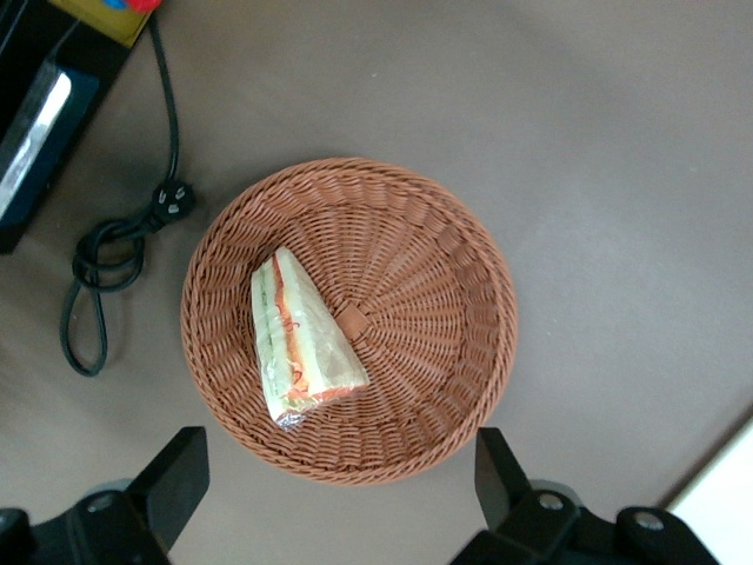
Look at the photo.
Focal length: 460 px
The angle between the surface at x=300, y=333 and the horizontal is 47 degrees.
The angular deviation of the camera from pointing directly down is 10 degrees.
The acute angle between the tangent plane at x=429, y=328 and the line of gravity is 82 degrees.
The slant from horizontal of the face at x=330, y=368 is 82 degrees.
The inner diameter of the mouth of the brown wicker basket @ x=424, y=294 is 273 mm.
